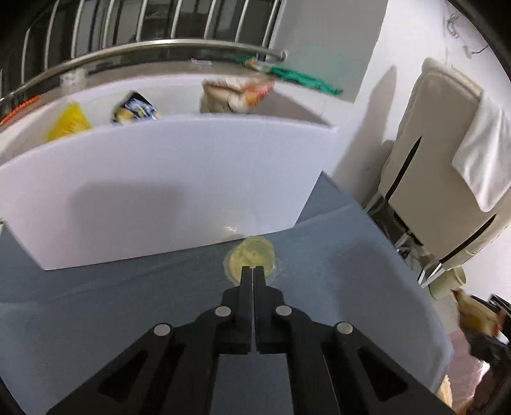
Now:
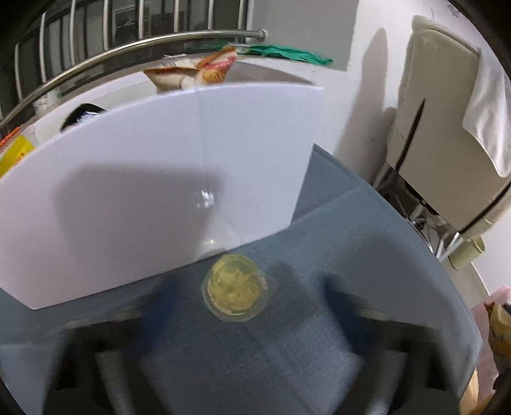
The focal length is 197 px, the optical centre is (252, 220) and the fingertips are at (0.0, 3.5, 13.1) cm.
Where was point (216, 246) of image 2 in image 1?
[237, 233]
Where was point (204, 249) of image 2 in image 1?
[228, 233]
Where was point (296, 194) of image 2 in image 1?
[302, 205]
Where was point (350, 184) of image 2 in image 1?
[345, 201]
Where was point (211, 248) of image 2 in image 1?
[234, 234]
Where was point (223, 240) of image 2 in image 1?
[244, 229]
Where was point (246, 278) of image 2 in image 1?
[261, 257]
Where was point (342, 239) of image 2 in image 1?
[336, 242]
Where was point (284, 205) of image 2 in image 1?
[292, 210]
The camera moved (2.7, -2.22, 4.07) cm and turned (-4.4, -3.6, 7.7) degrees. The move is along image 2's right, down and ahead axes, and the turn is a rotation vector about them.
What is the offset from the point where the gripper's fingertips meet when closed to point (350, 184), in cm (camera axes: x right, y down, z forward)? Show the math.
Same point in image 1: (345, 201)
Lens distortion: too large to triangulate
Depth ≈ 22.4 cm
Right of the camera ≈ 12.4 cm
Down from the camera ≈ -4.7 cm
From the fingertips = (right, down, depth) - fingertips = (12.4, -4.7, 22.4) - (0.0, 3.5, 13.1) = (12.4, -8.2, 9.3) cm
Between the fingers? no
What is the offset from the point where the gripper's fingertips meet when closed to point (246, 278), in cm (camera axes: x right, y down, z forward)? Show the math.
Same point in image 1: (261, 257)
Lens distortion: small
Without the rotation = (261, 257) rotated by (4.4, 3.6, -7.7) degrees = (277, 239)
Parallax in y = 239 - 278 = -39 px
Pixels from centre = 239 - 220 = 19 px
Depth = (focal length × move down - pixels from centre × move ahead) / parallax = (197 × (-2.22) - 19 × 4.07) / (-39) = (-437.34 - 77.33) / (-39) = -514.67 / (-39) = 13.2 cm
Right of the camera = (x - centre x) × depth / focal length = (246 - 252) × 13.2 / 197 = -0.4 cm
Down from the camera = (y - centre y) × depth / focal length = (278 - 220) × 13.2 / 197 = 3.9 cm
From the fingertips = (right, down, depth) - fingertips = (-0.4, 3.9, 13.2) - (0.0, 3.5, 13.1) = (-0.4, 0.4, 0.1) cm
Between the fingers? yes
